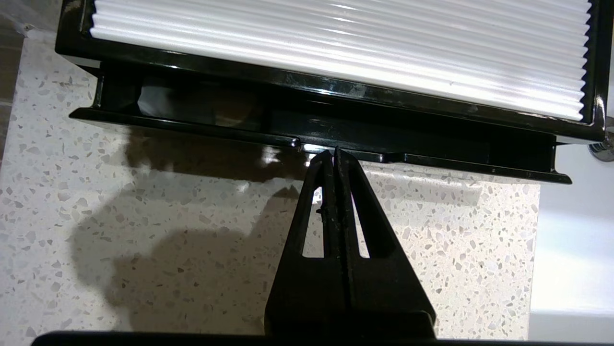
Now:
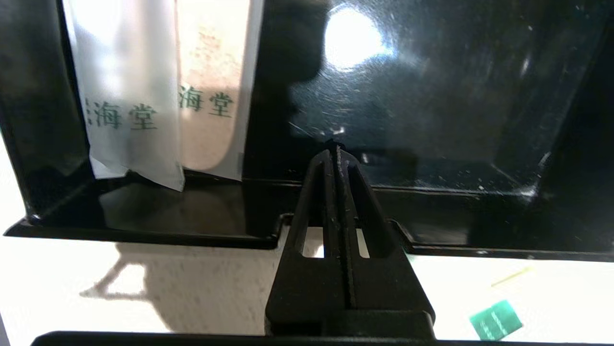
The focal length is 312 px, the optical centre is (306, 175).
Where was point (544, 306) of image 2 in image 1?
out of view
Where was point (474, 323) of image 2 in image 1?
out of view
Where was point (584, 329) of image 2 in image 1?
out of view
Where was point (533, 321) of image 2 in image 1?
out of view
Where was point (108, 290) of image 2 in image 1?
out of view
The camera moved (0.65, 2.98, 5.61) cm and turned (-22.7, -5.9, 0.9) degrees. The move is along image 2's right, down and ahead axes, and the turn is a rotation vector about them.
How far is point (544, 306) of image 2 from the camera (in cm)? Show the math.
Same point in image 1: out of view, so can't triangulate
Estimated depth ≈ 18.2 cm
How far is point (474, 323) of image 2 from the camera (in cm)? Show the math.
Same point in image 1: out of view, so can't triangulate
Estimated depth ≈ 18.4 cm
